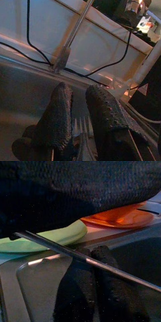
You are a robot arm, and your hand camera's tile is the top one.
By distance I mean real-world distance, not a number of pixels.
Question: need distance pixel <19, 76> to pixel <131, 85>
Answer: roughly 39.5cm

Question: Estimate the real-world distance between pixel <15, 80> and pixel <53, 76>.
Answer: roughly 11.2cm

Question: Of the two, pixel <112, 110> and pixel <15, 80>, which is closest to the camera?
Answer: pixel <112, 110>

